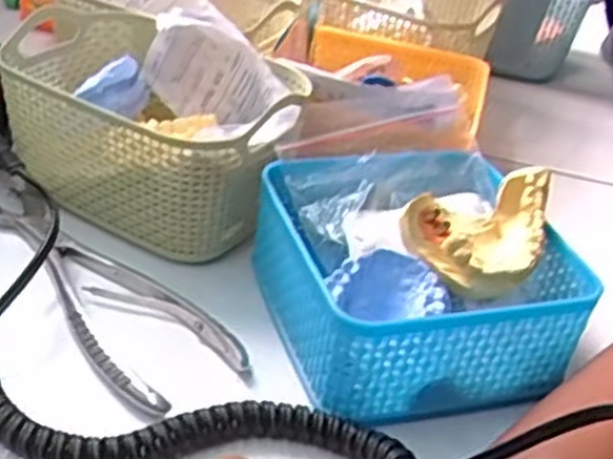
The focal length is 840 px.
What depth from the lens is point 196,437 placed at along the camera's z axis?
349mm

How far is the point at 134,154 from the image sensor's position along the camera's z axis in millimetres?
418

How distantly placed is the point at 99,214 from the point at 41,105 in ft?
0.22

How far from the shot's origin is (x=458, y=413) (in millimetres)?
395

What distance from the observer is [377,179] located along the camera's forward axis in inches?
17.11

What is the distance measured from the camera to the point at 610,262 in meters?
0.62

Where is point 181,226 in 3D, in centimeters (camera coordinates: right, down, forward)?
(-6.5, -0.2, 43.3)

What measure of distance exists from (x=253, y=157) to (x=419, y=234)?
0.09 metres

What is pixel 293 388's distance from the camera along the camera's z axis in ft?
1.28

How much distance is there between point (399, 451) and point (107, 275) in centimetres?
18.3

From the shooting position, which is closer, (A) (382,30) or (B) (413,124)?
(B) (413,124)

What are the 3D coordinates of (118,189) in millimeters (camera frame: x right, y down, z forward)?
(-100, -21, 439)

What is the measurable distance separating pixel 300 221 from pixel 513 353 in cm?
12.2

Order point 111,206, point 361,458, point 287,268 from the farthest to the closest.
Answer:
point 111,206, point 287,268, point 361,458

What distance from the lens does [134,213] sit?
17.34 inches

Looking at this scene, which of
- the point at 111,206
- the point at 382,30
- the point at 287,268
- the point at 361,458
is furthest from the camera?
the point at 382,30

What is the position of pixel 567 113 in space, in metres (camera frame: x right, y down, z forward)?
(0.211, -0.094, 0.695)

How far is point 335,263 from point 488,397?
0.10 m

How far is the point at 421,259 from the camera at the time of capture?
0.40m

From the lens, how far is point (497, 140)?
0.63m

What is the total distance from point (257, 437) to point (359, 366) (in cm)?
5.4

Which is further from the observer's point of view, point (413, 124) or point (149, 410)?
point (413, 124)

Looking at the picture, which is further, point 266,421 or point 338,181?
point 338,181
